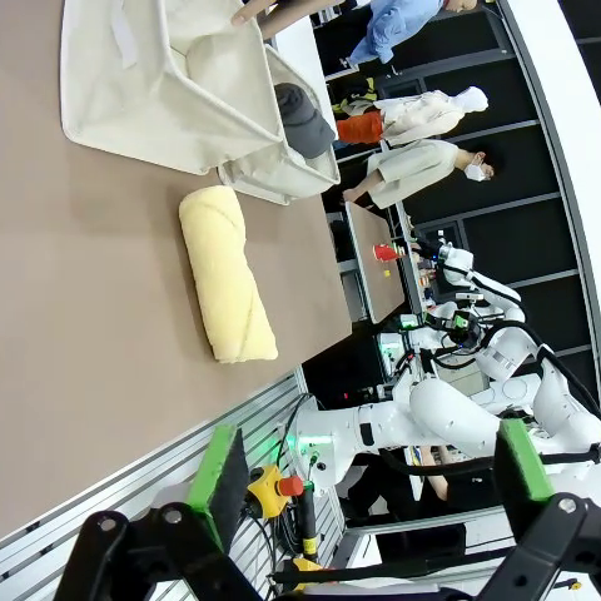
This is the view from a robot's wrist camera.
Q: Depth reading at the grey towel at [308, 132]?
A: Roughly 747 mm.
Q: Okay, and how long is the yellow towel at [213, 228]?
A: Roughly 209 mm.
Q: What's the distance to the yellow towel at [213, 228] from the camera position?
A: Roughly 506 mm.
